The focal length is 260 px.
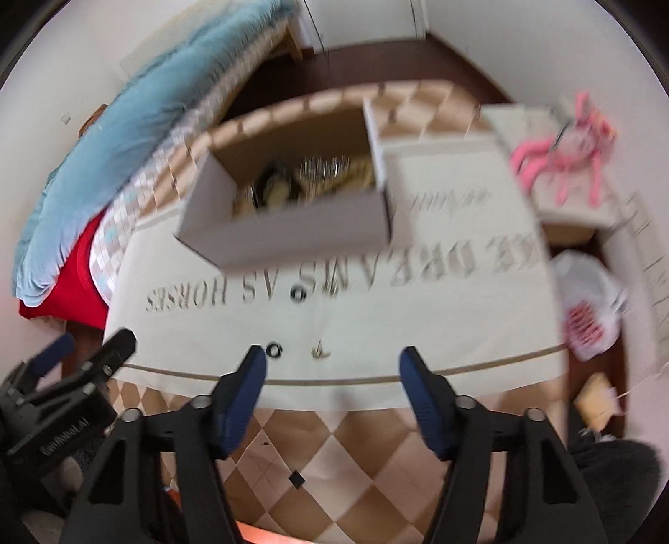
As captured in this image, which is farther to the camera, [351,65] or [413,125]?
[351,65]

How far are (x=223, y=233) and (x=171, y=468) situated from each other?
25.9 cm

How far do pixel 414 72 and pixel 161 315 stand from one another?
5.328ft

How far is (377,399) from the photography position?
0.174 m

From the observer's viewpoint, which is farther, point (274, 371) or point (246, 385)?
point (274, 371)

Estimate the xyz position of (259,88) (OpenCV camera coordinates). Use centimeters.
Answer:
(-51.3, -137.6, 137.4)

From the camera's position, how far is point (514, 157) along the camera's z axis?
1.515ft

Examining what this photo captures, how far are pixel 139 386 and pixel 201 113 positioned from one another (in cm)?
64.5

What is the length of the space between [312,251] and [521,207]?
0.209 m

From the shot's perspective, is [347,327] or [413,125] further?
[413,125]

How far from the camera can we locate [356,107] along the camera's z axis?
0.202 meters

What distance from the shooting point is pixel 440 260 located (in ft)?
0.652

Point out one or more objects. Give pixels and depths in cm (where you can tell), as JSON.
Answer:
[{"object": "ring", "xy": [273, 350]}, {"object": "box", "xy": [289, 234], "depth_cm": 20.1}, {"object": "table", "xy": [418, 301], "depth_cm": 19.3}]

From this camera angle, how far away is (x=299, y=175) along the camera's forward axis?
10.63 inches

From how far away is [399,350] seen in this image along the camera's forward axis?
7.22 inches

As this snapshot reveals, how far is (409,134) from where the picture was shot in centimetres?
25.9

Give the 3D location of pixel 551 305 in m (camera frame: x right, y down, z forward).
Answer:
(0.184, 0.018, 0.158)

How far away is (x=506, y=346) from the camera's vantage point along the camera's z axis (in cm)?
16.1
